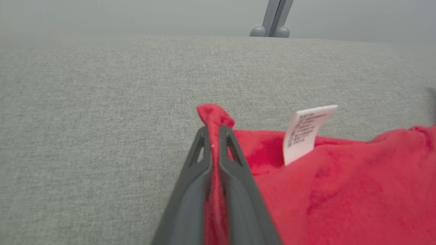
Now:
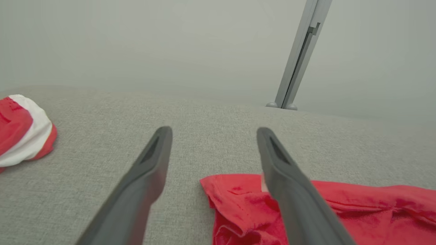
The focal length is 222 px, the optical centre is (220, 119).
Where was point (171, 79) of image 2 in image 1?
[121, 7]
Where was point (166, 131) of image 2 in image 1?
moved
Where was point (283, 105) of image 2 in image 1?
[272, 28]
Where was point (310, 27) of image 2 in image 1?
out of view
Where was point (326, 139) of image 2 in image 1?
[354, 85]
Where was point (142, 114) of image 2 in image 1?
[54, 80]
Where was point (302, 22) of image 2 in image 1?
out of view
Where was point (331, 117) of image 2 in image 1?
[349, 45]
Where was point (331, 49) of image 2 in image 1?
out of view
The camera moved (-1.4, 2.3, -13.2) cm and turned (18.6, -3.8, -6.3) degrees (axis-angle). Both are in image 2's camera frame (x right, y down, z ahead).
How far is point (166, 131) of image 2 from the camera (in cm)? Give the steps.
Same point in image 1: it moved, so can't triangulate
Depth ≈ 9.9 cm
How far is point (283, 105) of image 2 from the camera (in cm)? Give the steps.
Same point in image 1: (272, 28)
Lens distortion: small
With the camera's turn undone = (272, 28) rotated by (-18.6, 3.8, 6.3) degrees = (289, 110)
Shift in x = 289 − 283 = 6 px, too small to triangulate
Depth ≈ 76.0 cm
